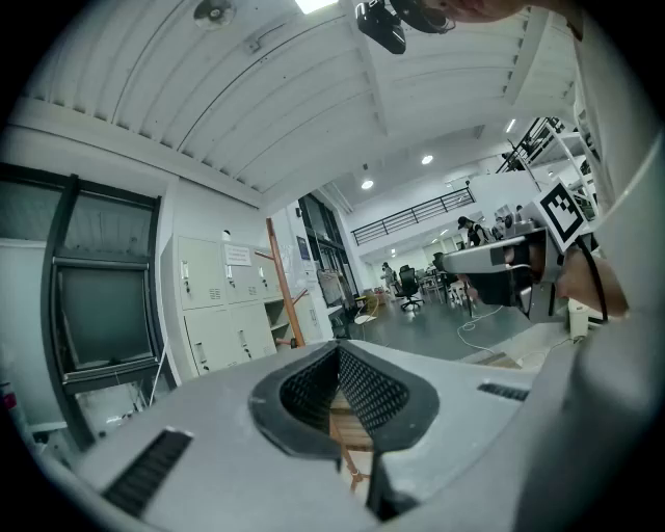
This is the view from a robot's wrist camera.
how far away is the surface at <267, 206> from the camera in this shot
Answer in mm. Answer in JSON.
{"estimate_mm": 2047}
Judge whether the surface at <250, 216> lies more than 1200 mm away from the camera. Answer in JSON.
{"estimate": true}
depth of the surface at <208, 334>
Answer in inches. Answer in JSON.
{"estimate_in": 26.9}
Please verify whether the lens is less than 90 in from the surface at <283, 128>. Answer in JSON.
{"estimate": true}
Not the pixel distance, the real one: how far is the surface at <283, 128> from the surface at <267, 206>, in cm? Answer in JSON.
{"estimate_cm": 106.4}
